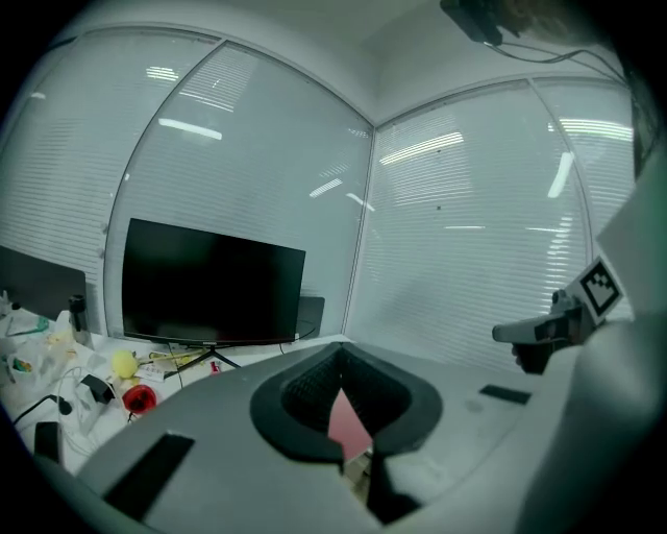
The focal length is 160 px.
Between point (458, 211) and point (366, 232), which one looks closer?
point (458, 211)

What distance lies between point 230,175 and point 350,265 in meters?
0.785

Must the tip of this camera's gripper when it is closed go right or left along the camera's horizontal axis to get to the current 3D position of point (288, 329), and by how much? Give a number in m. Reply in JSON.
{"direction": "left", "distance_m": 0.187}

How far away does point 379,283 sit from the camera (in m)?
0.849

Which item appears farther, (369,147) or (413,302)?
(369,147)

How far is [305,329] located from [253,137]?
96.7 centimetres

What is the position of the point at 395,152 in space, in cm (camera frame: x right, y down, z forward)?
(38.9, -73.3, 85.1)

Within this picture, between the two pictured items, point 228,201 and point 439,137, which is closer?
point 228,201

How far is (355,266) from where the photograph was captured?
3.232ft

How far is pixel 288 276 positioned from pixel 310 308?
28.6 cm

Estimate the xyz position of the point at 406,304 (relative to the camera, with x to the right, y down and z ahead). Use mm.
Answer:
(347, 182, 713)

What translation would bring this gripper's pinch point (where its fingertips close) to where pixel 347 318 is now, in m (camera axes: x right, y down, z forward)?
(0.073, 0.283, 0.874)

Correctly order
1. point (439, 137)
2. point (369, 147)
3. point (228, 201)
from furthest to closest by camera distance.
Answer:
point (369, 147) → point (439, 137) → point (228, 201)

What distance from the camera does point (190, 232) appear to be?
0.366 m

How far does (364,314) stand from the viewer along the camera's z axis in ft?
2.950

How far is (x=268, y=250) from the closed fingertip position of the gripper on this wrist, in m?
0.475

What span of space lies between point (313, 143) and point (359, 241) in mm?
636

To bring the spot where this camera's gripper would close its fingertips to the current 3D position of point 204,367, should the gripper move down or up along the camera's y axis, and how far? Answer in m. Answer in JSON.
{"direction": "down", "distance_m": 0.297}

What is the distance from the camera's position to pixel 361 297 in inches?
36.80

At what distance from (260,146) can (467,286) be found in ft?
3.533

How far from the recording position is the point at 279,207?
67.9 centimetres

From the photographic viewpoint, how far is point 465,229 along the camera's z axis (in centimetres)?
54.7

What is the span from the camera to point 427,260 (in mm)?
665

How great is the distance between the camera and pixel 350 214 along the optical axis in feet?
3.077

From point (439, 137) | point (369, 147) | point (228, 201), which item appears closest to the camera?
point (228, 201)

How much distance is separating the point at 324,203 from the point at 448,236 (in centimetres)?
63.1

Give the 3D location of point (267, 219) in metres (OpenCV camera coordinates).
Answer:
(-0.299, -0.208, 0.651)
